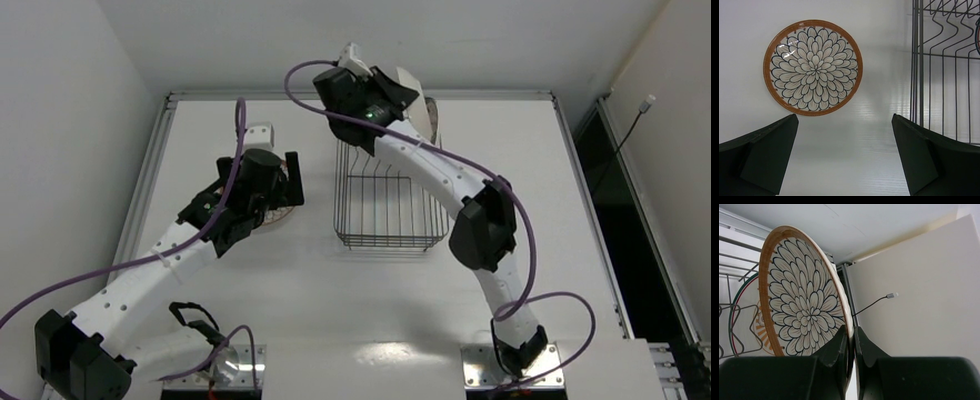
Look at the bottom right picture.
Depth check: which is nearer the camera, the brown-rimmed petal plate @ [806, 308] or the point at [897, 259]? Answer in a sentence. The brown-rimmed petal plate @ [806, 308] sits closer.
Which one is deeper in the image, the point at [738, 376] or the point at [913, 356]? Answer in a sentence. I think the point at [913, 356].
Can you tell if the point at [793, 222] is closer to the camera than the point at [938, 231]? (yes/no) yes
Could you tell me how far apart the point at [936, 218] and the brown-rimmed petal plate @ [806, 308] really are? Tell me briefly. Straight line: 721mm.
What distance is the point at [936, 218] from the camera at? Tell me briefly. 672mm, roughly.
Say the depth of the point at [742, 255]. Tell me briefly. Depth: 371mm.
